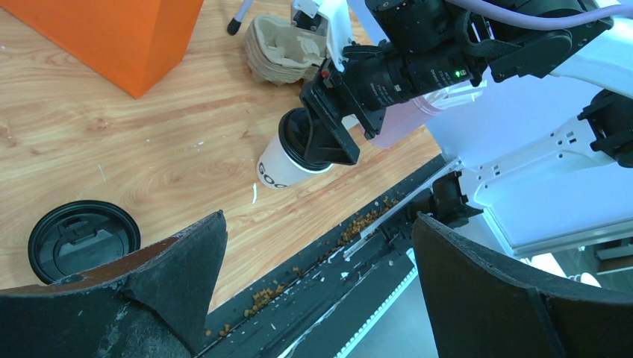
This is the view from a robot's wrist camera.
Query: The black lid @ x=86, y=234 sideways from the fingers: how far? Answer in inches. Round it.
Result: Left by 10 inches
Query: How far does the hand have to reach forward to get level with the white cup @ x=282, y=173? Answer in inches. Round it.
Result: 9 inches
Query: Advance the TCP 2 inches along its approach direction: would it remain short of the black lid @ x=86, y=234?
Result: Yes
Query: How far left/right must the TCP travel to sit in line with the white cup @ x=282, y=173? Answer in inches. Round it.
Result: Left by 2 inches
